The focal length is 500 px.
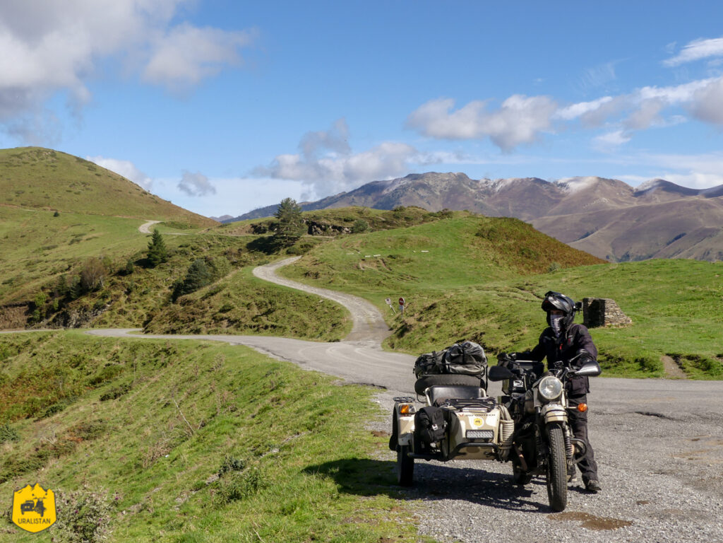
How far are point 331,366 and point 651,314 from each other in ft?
65.1

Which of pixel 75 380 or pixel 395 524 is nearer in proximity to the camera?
pixel 395 524

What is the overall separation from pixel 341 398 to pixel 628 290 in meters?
29.8

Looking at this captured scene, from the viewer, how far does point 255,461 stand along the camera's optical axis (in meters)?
13.5

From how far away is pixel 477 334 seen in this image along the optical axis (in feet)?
111

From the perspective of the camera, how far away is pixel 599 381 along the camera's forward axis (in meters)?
19.5

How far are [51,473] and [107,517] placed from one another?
1636 centimetres

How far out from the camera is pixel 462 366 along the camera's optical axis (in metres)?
8.90

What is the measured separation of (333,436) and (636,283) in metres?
35.4

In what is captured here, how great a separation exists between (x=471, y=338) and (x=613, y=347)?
10661 millimetres

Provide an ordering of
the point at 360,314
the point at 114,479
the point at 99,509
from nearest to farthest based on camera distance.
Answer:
the point at 99,509, the point at 114,479, the point at 360,314

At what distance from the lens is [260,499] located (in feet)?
30.7

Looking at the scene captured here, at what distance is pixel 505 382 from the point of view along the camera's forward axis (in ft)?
26.9

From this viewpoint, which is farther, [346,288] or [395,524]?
[346,288]

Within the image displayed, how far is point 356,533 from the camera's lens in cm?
658

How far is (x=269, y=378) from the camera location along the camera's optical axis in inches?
988

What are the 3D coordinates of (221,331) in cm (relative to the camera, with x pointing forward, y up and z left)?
(5866, -701, 1646)

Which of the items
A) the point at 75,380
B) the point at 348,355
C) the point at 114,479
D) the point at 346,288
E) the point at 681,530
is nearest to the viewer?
the point at 681,530

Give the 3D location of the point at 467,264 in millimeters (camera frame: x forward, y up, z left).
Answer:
(73938, 993, -15733)

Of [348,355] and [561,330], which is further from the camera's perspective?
[348,355]

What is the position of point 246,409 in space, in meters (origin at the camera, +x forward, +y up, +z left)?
(21.25, -5.87, 4.91)

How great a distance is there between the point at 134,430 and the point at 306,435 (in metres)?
15.9

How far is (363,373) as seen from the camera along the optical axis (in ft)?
80.3
